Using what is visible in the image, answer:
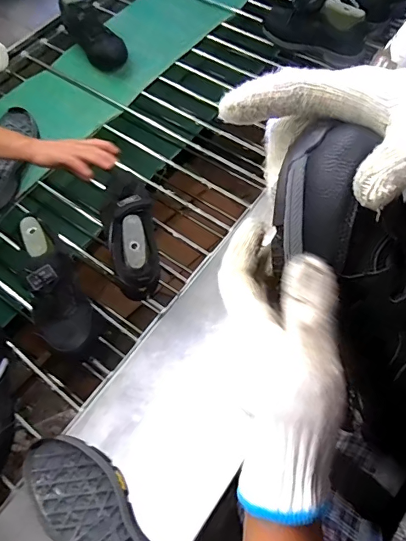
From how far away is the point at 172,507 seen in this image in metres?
0.627

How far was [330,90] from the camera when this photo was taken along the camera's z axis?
25.4cm

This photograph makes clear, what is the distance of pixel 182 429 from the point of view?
0.680m

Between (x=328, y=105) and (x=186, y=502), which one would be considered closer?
(x=328, y=105)

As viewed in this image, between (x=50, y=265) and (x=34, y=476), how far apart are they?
31.6 cm

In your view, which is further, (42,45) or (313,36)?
(42,45)

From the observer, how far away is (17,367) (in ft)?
2.482

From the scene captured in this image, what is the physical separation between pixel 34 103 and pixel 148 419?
2.819 ft

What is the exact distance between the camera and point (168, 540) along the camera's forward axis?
0.604m

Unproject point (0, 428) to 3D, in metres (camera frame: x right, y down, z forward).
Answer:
(-0.305, 0.238, 0.666)

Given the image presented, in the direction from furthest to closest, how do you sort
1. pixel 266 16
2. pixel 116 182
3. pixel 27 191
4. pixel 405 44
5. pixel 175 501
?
pixel 266 16, pixel 405 44, pixel 27 191, pixel 116 182, pixel 175 501

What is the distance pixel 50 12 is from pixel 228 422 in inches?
49.15

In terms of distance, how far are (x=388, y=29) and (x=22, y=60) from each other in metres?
1.006

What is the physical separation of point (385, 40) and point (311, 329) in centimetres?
117.0

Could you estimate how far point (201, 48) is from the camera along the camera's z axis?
1.166 meters

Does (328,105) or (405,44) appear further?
(405,44)

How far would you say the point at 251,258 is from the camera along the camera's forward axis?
295 mm

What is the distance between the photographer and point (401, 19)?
44.56 inches

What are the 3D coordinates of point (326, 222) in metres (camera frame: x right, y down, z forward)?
(0.077, -0.030, 0.264)

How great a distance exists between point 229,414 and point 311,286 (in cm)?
51.3

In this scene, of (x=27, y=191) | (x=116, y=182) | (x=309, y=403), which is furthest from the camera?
(x=27, y=191)

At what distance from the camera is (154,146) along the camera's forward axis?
1.296 meters

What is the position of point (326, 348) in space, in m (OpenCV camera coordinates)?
(0.071, 0.044, 0.246)
